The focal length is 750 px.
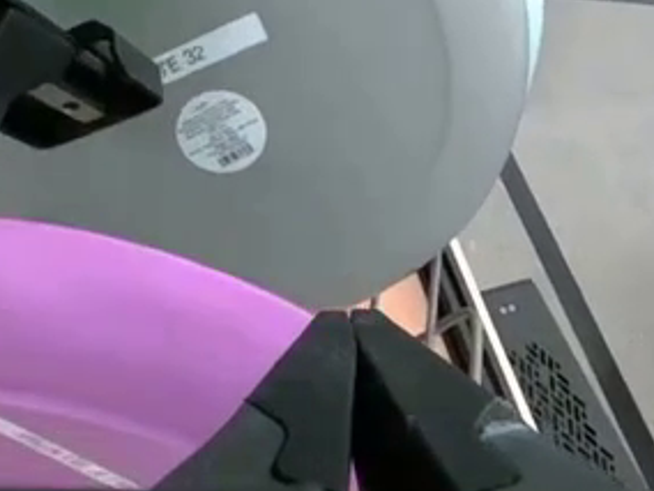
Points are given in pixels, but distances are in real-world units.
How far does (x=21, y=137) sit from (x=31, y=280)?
11.2 centimetres

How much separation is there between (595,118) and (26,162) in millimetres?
1922

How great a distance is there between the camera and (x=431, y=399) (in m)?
0.078

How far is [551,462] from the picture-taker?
66 millimetres

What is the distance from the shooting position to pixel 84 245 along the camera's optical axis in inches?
6.07

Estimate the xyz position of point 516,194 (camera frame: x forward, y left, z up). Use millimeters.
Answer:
(1730, -431, 118)

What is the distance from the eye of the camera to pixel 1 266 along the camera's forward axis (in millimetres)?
158

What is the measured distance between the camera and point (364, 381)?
88 mm

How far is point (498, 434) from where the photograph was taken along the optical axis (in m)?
0.070

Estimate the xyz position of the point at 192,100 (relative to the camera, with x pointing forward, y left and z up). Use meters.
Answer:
(0.276, 0.051, 0.055)

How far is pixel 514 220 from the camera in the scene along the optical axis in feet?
5.534

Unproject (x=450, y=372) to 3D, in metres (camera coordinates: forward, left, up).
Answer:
(0.085, -0.014, -0.014)

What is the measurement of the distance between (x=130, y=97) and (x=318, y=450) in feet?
0.671

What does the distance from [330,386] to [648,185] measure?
202.9cm

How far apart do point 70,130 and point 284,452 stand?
21.6cm

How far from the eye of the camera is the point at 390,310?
47.5 cm

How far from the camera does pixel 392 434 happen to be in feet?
0.262
